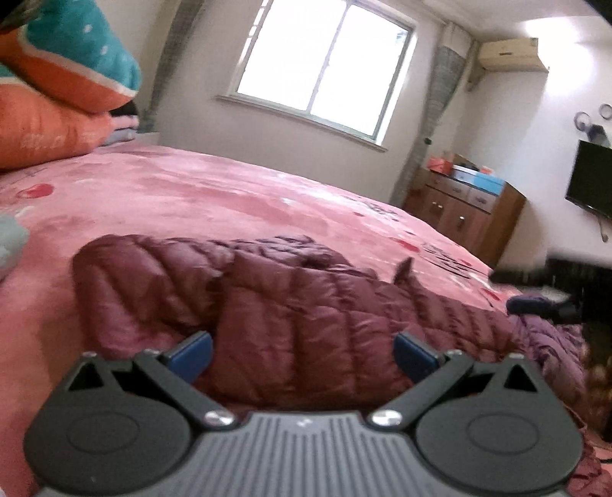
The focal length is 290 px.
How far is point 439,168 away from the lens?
6.546 ft

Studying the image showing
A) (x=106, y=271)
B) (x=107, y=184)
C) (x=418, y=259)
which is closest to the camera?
(x=106, y=271)

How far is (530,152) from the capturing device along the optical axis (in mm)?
1431

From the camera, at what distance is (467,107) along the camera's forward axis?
2.08 m

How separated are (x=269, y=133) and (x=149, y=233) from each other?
197.3cm

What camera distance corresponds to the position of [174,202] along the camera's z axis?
474mm

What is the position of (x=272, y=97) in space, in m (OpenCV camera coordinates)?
(-0.250, -1.357, 1.963)

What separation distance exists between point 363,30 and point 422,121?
99.2cm

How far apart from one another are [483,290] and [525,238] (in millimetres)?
1398

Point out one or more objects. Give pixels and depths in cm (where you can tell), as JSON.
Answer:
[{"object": "pink bed cover", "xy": [199, 195], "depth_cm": 54.4}, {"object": "dark screen", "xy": [593, 180]}, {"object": "wooden cabinet", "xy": [463, 214], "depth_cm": 174.1}]

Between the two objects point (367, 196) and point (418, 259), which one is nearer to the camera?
point (418, 259)

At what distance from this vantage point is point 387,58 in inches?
76.83

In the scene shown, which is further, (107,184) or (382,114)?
(382,114)

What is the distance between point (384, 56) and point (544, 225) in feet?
6.23

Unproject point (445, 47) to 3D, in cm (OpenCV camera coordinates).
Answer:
(127.7, -200.2, 176.8)

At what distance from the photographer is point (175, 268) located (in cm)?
20.0

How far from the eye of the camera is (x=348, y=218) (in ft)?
2.41

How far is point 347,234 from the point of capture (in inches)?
23.09
